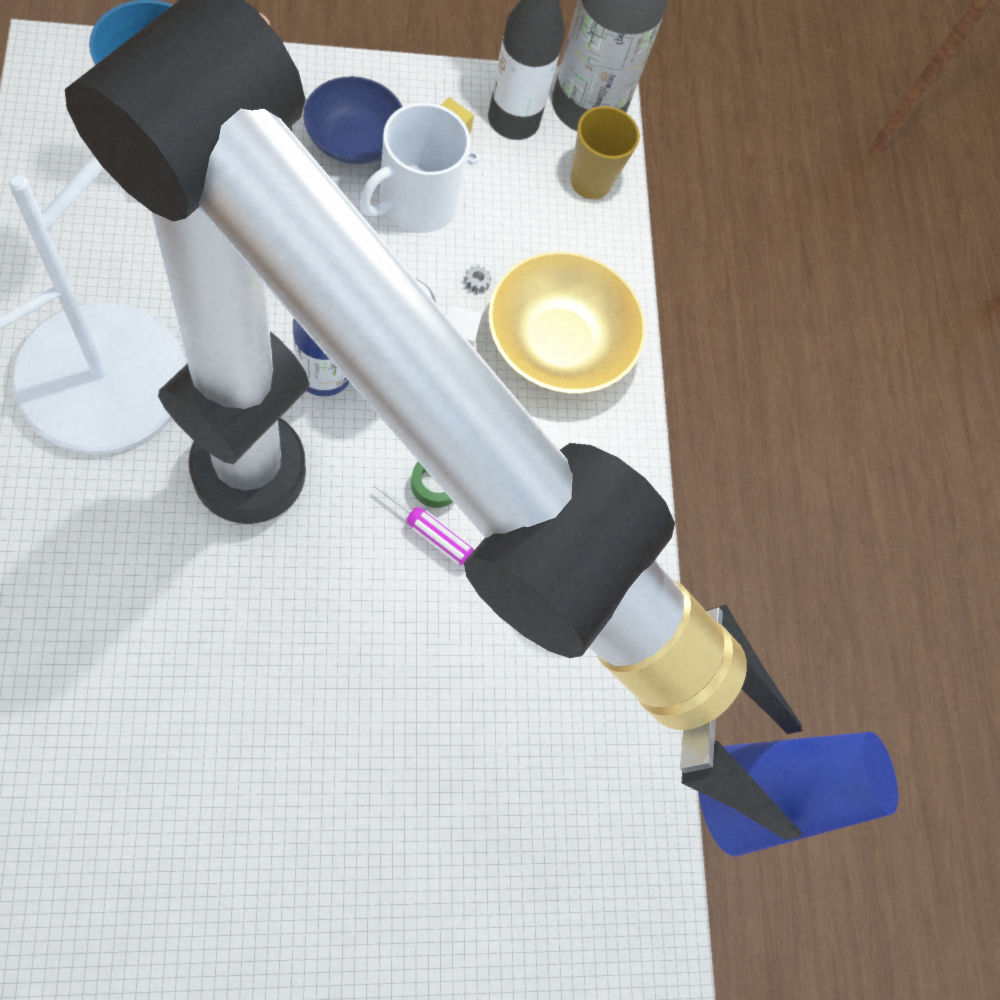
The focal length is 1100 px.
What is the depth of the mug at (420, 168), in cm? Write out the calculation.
Actual span ≈ 12.8 cm
Edge pixels: (400, 227), (443, 107)
Span in pixels = sqrt((443 - 400)^2 + (227 - 107)^2) = 127 px
Distance = focal length * actual span / span in pixels = 1100 * 12.8 / 127 = 110.9 cm
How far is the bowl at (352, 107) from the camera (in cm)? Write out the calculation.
Actual span ≈ 9.6 cm
Edge pixels: (332, 158), (365, 78)
Span in pixels = sqrt((365 - 332)^2 + (158 - 78)^2) = 87 px
Distance = focal length * actual span / span in pixels = 1100 * 9.6 / 87 = 121.4 cm
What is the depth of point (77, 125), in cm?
56.1
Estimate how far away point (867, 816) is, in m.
0.702
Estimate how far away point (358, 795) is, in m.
0.963
